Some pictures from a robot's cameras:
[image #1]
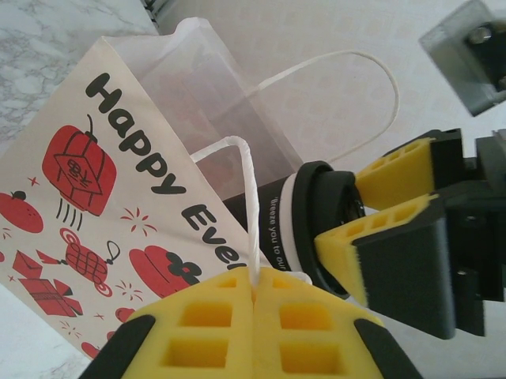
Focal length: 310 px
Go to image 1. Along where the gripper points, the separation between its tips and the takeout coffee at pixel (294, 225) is 7.1 centimetres.
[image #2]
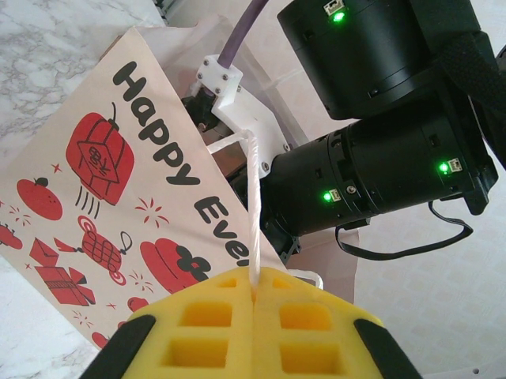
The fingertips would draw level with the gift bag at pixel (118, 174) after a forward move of 9.1 centimetres.
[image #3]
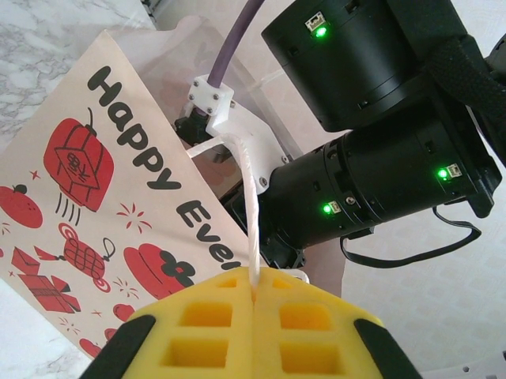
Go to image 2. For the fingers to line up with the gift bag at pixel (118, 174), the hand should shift 8.0 centimetres left.
